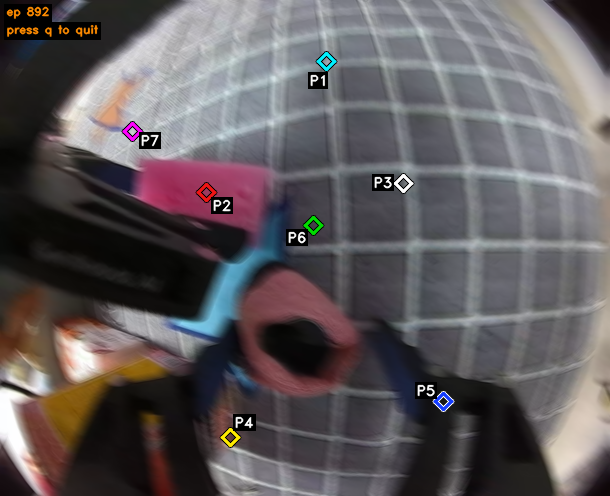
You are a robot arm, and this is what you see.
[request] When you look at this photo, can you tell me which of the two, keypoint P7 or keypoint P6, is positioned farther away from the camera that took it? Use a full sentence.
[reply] Of the two, keypoint P7 and keypoint P6, the farther is keypoint P7.
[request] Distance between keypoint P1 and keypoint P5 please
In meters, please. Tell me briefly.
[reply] Straight-line distance, keypoint P1 to keypoint P5: 0.201 m.
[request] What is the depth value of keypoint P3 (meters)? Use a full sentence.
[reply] The z-distance from the camera to keypoint P3 is 0.116 m.
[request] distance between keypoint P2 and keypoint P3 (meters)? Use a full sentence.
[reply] The estimated distance from keypoint P3 to keypoint P2 is 0.110 m.
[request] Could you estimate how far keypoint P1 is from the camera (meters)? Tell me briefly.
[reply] Keypoint P1 appears at a camera distance of 0.122 m.
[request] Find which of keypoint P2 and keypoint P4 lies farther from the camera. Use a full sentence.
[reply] In terms of distance to the camera, between keypoint P2 and keypoint P4 the larger belongs to keypoint P4.
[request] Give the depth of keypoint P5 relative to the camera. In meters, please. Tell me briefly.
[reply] The camera is separated from keypoint P5 by 0.058 m.
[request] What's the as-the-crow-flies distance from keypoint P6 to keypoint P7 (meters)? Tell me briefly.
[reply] Straight-line distance, keypoint P6 to keypoint P7: 0.238 m.
